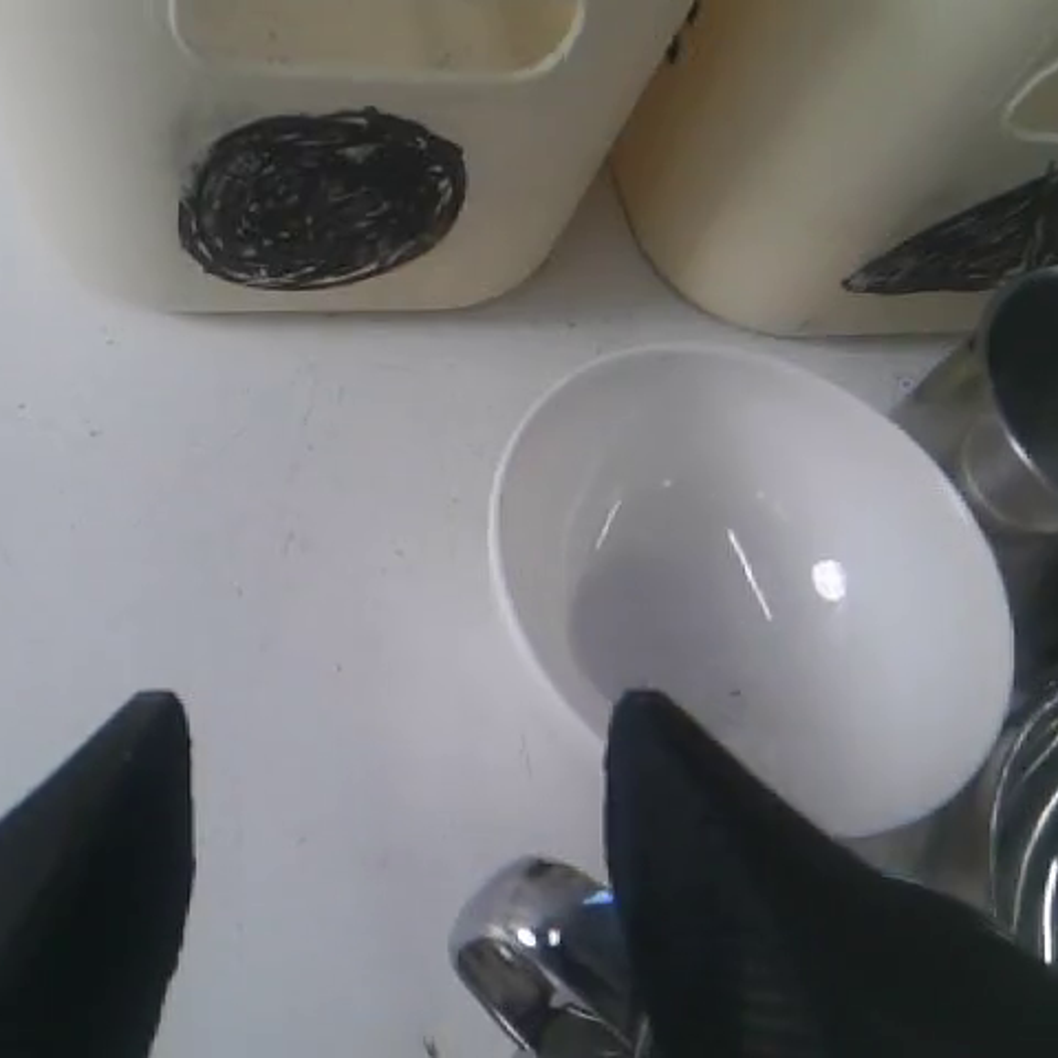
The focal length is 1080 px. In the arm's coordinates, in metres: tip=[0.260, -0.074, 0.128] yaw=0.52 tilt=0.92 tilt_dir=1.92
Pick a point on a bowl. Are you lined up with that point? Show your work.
Bowl: pixel (724, 538)
Spot straight below the gripper: (265, 940)
Gap right in the picture ≈ 0.117 m
Gap up in the picture ≈ 0.104 m
Picture right, in the arm's axes = (cos(yaw), sin(yaw)) = (cos(0.52), sin(0.52)) = (0.868, 0.497)
Picture up, in the arm's axes = (-sin(yaw), cos(yaw)) = (-0.497, 0.868)
Move = gap right × picture right + gap up × picture up = 0.117 × (0.868, 0.497) + 0.104 × (-0.497, 0.868) = (0.050, 0.148) m
Goal = tip + move = (0.260, -0.074) + (0.050, 0.148) = (0.310, 0.074) m
Length of the move = √(0.050² + 0.148²) = 0.156 m
Lined up (within 0.02 m)? 0.156 ≥ 0.02, so no
